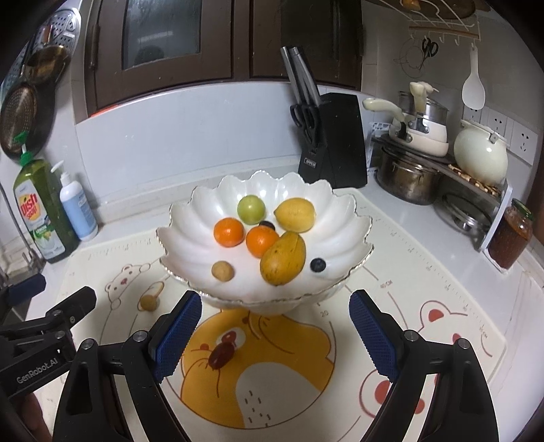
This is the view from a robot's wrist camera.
Which is nearer to the camera, would you say: the loose tan fruit at 149,302 or the dark red fruit at 222,354? the dark red fruit
Does the small tan fruit at 223,270 lie farther from the camera than the white scalloped bowl at 190,218? Reply YES or NO. NO
How far off is the loose tan fruit at 149,302 from the white scalloped bowl at 190,218? 5.9 inches
So how far away from us is the lemon at 294,214 in this picture? 12.2 inches
how far away is the mango at 283,258 from the camera in this shot 9.4 inches
Depth reading at the black knife block at 328,143? 15.2 inches
What's the as-the-crow-flies distance from the dark red fruit at 222,354 to the lemon at 294,214? 8.4 inches
Are the camera and the green fruit at 251,209 separated by more than 23 inches? Reply YES or NO. NO
